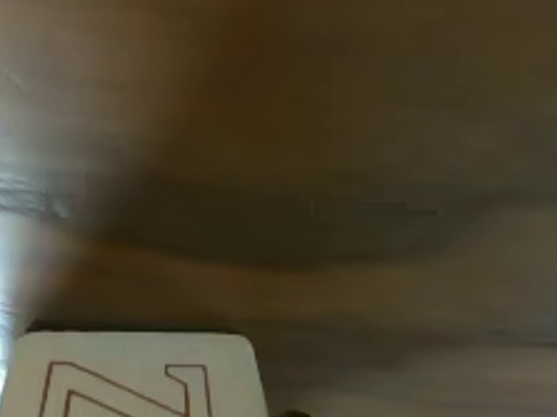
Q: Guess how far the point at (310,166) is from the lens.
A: approx. 9.6 centimeters
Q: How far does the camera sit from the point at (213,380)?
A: approx. 9.1 centimeters
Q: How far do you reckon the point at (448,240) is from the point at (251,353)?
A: approx. 2.7 centimeters
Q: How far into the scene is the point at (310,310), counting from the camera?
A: approx. 10.3 centimeters
